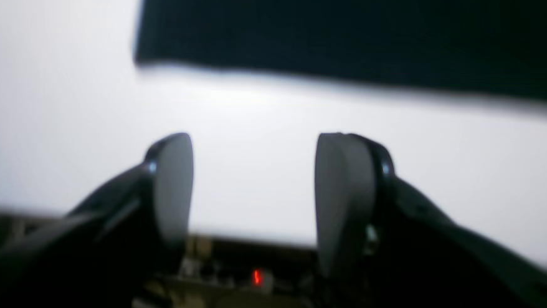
[INFO] estimated 3D distance, point (294,131) to point (101,12): 14.0 centimetres
[INFO] point (222,191) ↔ point (169,35) distance: 10.0 centimetres
[INFO] point (101,12) camera range: 20.9 centimetres
